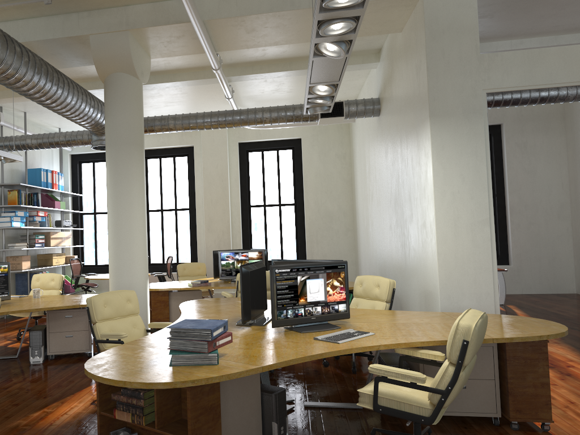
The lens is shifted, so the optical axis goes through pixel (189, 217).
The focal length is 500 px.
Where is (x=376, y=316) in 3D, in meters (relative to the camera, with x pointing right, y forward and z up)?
(1.77, 4.75, -0.93)

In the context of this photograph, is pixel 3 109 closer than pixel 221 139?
Yes

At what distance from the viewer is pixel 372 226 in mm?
9510

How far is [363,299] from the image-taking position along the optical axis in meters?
5.97

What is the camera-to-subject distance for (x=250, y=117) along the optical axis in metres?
8.68

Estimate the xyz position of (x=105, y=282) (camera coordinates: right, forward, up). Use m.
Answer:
(-2.26, 13.43, -1.73)

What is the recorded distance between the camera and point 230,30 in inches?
249

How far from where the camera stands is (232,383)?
3.36 meters

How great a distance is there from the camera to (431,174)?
5514mm

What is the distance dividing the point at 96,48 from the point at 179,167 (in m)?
13.6

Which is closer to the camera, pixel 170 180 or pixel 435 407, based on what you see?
pixel 435 407

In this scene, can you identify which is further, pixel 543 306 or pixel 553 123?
pixel 553 123

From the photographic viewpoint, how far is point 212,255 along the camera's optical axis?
12647 mm

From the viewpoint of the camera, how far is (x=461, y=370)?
9.72ft

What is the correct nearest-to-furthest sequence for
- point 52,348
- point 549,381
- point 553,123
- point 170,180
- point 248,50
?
point 549,381, point 52,348, point 248,50, point 553,123, point 170,180

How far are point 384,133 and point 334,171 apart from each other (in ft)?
14.4

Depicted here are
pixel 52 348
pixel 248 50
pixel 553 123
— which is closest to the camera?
pixel 52 348

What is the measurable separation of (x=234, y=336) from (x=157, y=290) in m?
4.28

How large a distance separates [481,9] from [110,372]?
6.77m

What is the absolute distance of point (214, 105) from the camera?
1109 cm

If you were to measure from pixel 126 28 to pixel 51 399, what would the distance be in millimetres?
4365

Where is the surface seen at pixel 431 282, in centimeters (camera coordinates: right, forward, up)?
(273, 567, -73)

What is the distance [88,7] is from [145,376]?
16.2 feet
